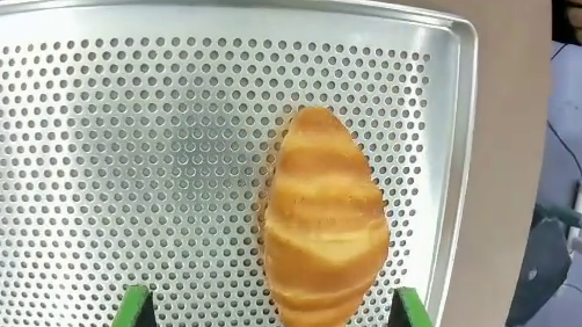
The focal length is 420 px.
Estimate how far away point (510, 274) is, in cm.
29.1
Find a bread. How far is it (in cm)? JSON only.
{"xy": [322, 224], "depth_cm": 19.8}
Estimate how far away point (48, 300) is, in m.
0.228
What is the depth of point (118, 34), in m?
0.201
